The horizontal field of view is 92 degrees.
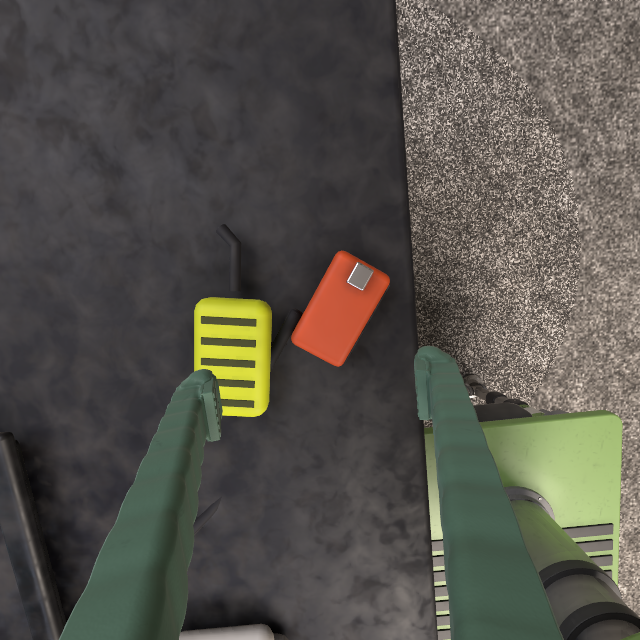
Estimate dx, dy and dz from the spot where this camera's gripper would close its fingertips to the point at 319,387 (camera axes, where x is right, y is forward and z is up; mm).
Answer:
(1, 219, -51)

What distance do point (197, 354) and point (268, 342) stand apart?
0.092 meters

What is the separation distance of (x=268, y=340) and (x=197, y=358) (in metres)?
0.094

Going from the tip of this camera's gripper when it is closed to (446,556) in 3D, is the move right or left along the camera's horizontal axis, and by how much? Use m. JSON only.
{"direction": "right", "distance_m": 0.035}

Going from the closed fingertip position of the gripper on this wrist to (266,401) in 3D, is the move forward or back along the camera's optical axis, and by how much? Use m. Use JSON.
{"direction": "forward", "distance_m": 0.188}

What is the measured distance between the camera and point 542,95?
1.070 metres

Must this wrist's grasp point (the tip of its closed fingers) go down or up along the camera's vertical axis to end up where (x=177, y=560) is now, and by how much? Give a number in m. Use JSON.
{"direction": "down", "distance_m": 0.019}

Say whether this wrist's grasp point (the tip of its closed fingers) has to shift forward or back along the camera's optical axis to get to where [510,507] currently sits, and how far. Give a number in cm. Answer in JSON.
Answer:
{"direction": "back", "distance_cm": 15.0}

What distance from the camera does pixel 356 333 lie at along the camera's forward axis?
40.2cm

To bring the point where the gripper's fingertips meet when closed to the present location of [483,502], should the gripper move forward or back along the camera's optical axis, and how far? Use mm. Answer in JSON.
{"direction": "back", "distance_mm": 147}

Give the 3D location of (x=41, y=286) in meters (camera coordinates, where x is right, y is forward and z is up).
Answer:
(-0.387, 0.428, 0.047)

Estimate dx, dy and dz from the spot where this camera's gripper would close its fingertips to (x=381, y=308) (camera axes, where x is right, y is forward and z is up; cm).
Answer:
(8.8, 20.3, 6.3)

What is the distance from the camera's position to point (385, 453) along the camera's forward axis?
0.462 meters

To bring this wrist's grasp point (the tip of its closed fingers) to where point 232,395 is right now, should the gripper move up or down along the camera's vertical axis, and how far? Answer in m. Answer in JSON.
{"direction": "down", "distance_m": 0.052}

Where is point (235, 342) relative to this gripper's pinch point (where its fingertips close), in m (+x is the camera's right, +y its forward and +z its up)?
(-0.105, 0.162, 0.019)

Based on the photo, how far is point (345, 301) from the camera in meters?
0.395

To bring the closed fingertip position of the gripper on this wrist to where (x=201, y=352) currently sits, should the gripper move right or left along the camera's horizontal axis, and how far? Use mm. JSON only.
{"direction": "left", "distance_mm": 150}

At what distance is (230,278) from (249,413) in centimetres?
17.9

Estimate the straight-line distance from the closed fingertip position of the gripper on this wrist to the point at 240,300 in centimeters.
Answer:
21.1

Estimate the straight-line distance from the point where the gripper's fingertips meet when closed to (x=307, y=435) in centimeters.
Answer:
26.2
